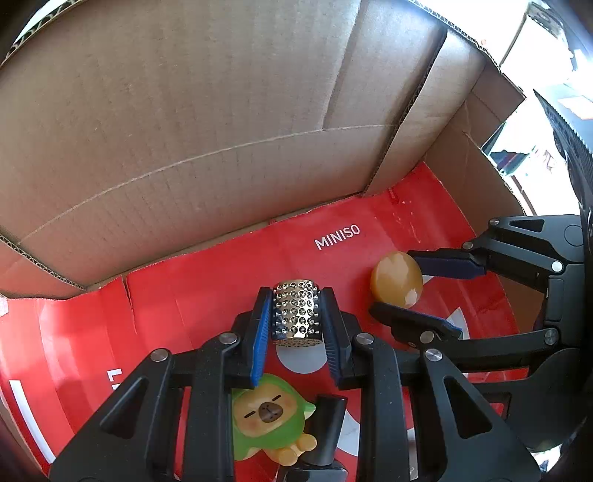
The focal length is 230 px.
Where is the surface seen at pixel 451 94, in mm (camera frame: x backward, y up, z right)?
(-92, 84, 93)

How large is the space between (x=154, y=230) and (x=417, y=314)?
5.43 inches

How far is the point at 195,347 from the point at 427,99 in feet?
0.597

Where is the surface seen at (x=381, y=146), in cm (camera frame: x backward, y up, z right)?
(-12.0, 5.3, 5.1)

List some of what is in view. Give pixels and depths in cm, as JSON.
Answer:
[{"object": "cardboard box", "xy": [222, 122], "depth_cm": 6.7}, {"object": "ball", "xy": [396, 279], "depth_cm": 12.3}, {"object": "red MINISO floor", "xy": [207, 274], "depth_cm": 12.2}, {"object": "studded silver cylinder", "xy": [296, 312], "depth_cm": 10.1}]

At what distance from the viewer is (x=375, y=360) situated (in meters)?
0.063

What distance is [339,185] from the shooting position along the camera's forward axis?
141mm

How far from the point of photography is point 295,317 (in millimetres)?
100

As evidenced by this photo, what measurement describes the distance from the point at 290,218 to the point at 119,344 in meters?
0.136

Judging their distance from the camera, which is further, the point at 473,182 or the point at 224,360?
the point at 473,182

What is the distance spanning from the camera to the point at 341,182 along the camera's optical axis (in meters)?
0.139

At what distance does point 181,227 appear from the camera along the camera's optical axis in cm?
10.6

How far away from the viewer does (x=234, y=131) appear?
73 millimetres

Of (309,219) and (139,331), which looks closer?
(139,331)

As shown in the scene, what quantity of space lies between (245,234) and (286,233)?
0.026m

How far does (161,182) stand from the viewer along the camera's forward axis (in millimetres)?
76

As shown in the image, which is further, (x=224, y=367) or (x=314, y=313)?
(x=314, y=313)

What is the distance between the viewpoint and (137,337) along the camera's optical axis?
0.097 meters
